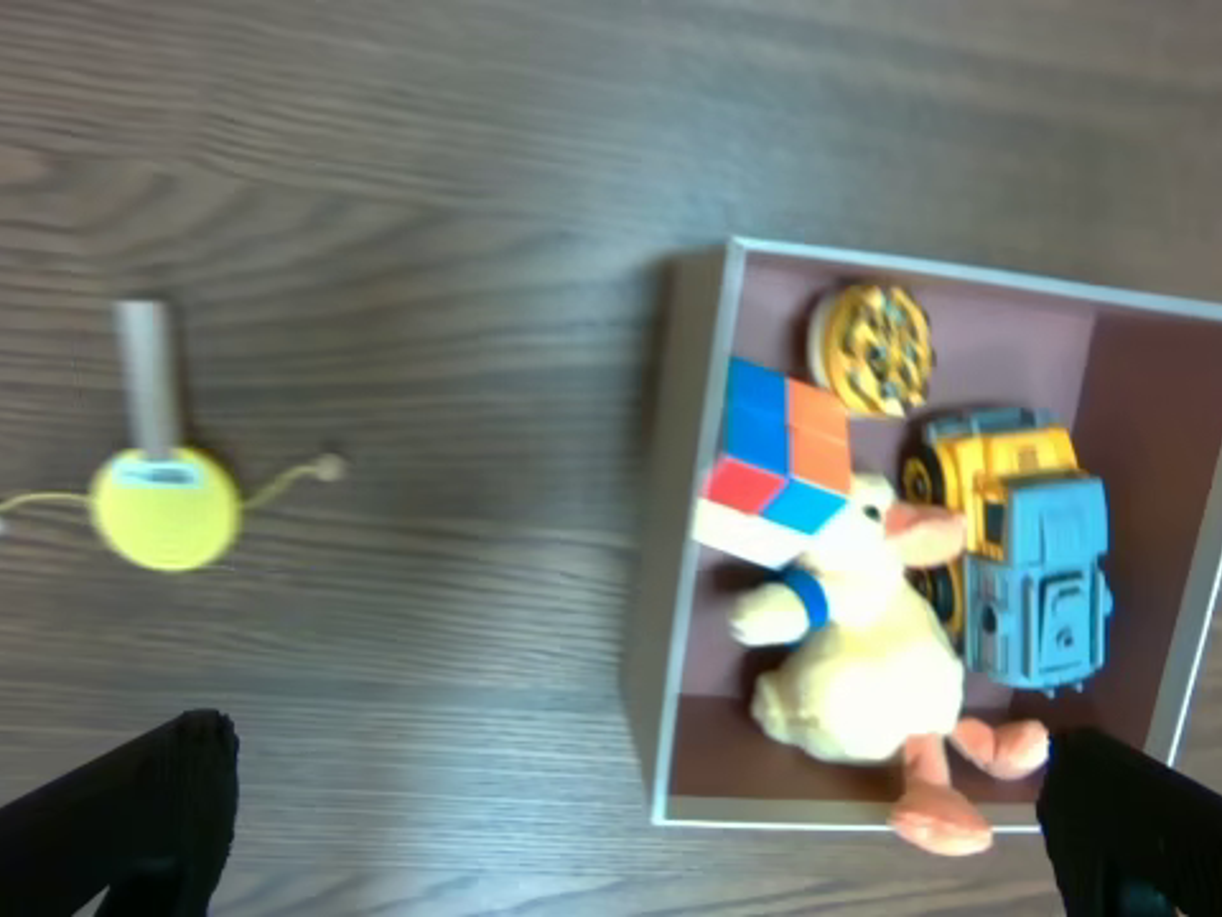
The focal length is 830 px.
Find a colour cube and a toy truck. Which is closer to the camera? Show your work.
Colour cube: at (780, 475), depth ≈ 27.6 cm
Toy truck: at (1017, 597), depth ≈ 30.5 cm
Compare the depths: 27.6 < 30.5
Closer: colour cube
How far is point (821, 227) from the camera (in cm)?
33.3
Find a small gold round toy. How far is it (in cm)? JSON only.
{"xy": [871, 355], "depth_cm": 30.5}
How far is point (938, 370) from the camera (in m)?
0.351
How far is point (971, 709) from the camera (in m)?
0.387
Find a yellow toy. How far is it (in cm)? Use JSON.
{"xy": [859, 701], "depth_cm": 30.1}
